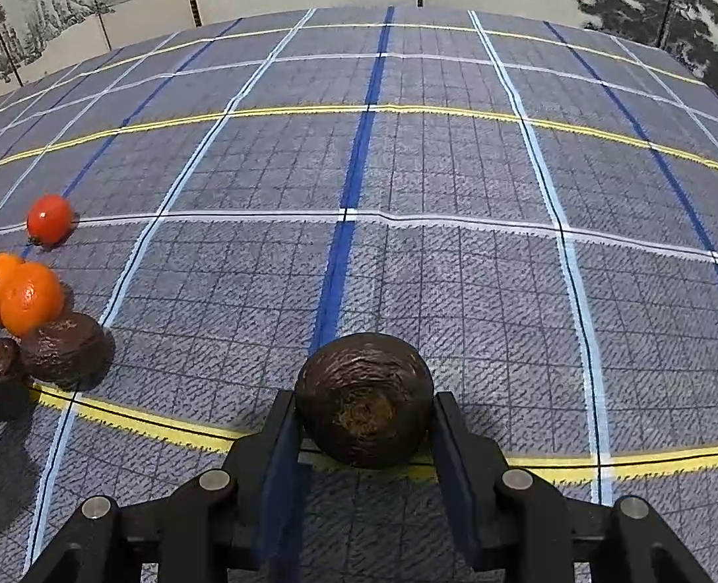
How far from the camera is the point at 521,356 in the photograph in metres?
0.14

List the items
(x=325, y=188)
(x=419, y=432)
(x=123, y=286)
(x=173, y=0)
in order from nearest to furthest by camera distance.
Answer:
(x=419, y=432), (x=123, y=286), (x=325, y=188), (x=173, y=0)

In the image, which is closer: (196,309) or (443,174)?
(196,309)

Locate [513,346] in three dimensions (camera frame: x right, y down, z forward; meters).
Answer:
(0.057, 0.020, 0.142)

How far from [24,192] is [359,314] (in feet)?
1.01

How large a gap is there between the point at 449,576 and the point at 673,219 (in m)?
0.22

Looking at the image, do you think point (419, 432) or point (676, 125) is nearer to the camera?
point (419, 432)

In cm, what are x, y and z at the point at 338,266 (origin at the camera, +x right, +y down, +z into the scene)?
(-0.9, -1.0, 16.9)

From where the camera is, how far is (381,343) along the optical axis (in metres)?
0.11

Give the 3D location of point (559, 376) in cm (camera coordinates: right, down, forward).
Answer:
(7.3, 3.1, 13.3)

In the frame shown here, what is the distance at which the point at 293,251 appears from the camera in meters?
0.17

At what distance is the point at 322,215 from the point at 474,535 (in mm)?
154

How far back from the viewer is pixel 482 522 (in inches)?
2.62

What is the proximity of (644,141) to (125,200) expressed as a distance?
1.167 ft

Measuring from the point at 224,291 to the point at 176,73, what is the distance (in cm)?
31.3

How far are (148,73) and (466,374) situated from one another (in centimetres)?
44.5

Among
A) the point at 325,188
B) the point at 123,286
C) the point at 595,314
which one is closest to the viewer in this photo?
the point at 595,314

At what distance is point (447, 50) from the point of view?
32.2 cm

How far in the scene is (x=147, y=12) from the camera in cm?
75.4

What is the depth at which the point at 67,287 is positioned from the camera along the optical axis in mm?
175

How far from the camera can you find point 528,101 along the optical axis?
25.6 cm

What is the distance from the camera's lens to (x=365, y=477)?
0.12m

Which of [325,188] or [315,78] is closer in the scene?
[325,188]
